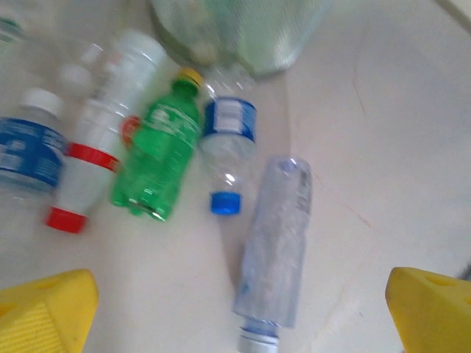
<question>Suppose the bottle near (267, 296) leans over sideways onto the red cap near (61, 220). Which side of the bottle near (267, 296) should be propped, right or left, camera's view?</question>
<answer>left</answer>
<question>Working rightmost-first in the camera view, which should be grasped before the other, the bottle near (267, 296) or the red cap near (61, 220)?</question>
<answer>the bottle</answer>
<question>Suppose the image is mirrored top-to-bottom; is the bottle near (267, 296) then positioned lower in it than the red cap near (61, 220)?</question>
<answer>no</answer>
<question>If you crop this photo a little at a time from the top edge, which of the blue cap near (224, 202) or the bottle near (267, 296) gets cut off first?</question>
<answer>the blue cap</answer>
